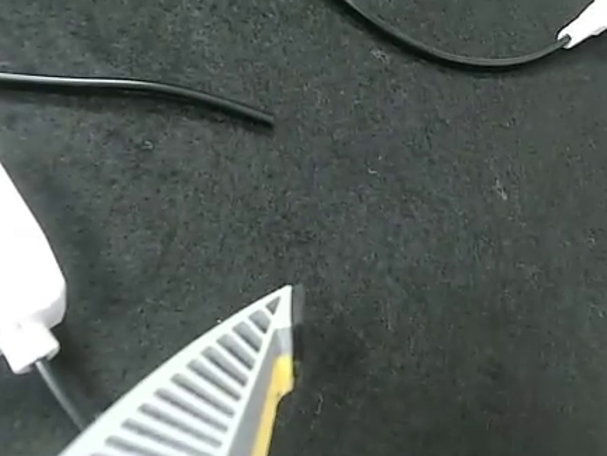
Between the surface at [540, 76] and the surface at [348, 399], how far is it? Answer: 14.9 centimetres
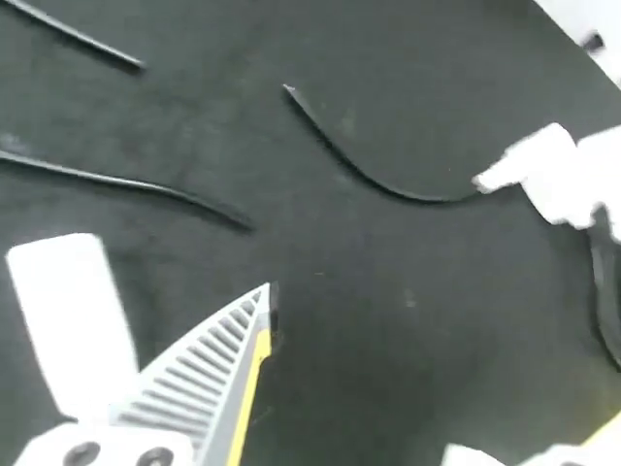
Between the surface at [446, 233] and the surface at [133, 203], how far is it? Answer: 15.9 centimetres
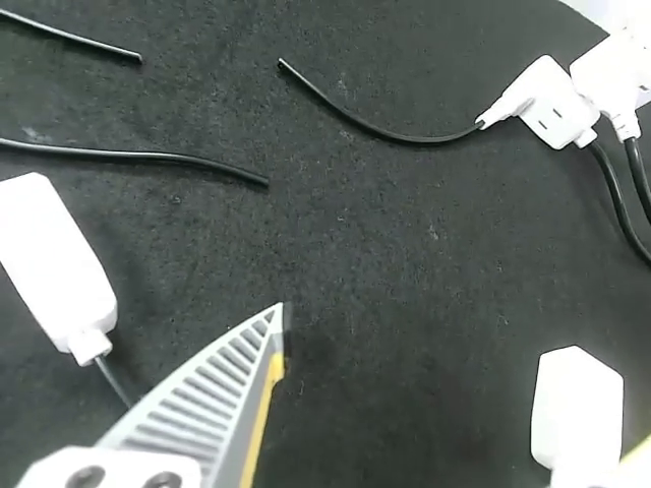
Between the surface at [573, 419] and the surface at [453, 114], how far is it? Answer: 16.1 centimetres
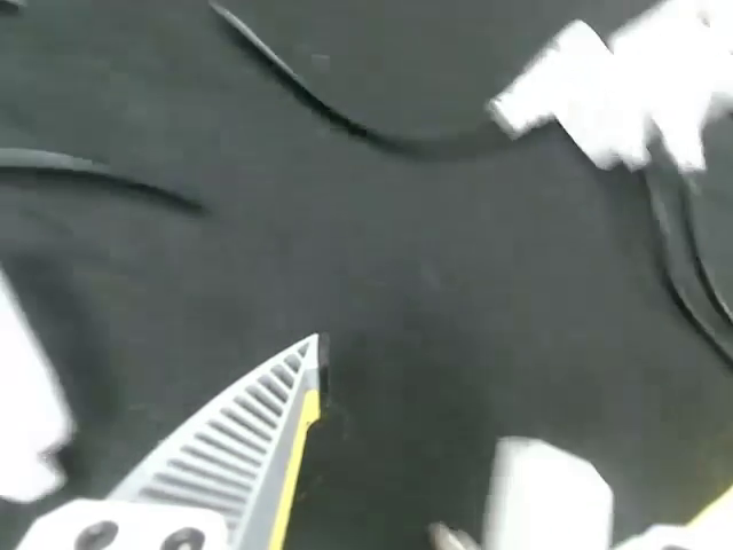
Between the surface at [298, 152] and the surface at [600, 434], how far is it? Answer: 16.8 centimetres
